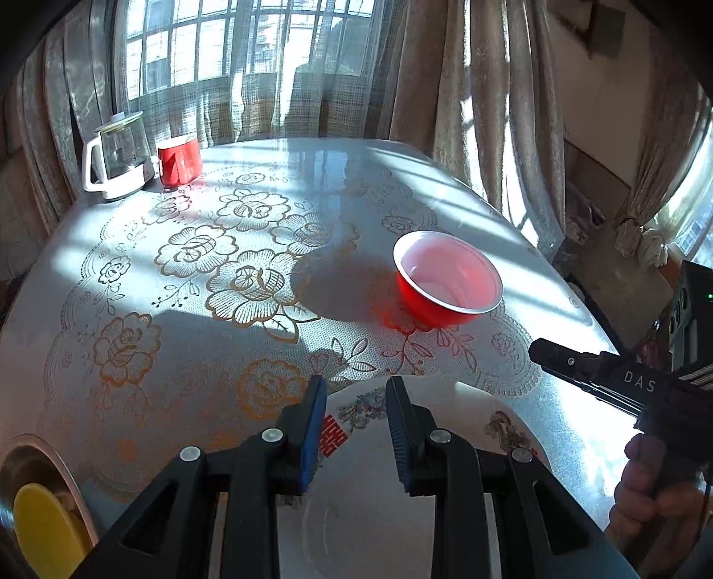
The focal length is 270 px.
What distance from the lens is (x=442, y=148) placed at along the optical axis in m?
0.80

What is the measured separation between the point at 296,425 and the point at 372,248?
0.926 feet

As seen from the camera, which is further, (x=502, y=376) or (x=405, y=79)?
(x=405, y=79)

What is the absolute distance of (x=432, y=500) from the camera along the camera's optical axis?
0.14 metres

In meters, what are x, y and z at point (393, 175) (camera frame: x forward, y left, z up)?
(0.519, -0.082, 0.284)

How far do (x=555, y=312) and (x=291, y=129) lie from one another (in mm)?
960

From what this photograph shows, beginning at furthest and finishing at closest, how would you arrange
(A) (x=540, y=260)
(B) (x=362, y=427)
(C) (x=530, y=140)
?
(C) (x=530, y=140) → (A) (x=540, y=260) → (B) (x=362, y=427)

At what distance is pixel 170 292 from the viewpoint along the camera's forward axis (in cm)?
25.0

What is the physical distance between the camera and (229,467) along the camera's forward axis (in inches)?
2.63

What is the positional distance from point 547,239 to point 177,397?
1.51 meters

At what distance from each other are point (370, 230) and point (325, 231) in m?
0.06

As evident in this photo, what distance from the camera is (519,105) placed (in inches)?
26.56

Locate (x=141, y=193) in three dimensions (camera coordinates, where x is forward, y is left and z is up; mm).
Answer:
(384, 422, 233)

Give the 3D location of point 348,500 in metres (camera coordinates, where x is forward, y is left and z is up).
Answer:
(0.136, 0.004, -0.113)

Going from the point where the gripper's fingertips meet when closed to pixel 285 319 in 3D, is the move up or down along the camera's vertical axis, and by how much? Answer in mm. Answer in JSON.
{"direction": "up", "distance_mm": 27}

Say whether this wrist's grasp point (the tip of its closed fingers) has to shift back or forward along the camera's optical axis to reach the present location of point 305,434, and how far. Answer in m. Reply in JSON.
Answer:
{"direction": "back", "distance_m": 0.049}

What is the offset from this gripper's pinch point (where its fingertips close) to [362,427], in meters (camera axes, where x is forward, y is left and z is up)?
(0.027, -0.005, -0.037)

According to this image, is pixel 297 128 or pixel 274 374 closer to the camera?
pixel 274 374

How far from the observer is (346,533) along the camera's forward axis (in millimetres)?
123

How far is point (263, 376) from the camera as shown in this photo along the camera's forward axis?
0.692ft

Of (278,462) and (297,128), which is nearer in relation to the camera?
(278,462)

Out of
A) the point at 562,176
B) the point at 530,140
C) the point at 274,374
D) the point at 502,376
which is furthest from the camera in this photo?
the point at 562,176

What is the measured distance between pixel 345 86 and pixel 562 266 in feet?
6.10

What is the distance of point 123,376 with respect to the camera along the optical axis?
18.0 cm

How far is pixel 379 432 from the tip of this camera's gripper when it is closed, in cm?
5.4

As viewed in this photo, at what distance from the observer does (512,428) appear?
16.0 cm

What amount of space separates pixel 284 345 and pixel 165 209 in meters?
0.34
